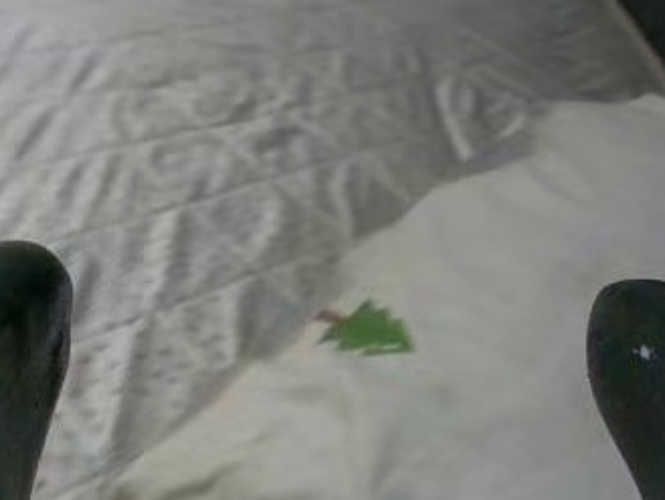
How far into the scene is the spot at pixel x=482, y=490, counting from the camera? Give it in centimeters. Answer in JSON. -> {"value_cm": 32.5}
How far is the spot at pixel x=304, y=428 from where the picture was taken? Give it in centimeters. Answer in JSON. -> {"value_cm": 35.3}
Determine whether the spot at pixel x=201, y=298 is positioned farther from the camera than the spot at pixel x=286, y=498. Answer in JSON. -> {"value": true}
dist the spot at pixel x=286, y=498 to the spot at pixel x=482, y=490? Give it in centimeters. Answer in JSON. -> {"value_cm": 7.8}
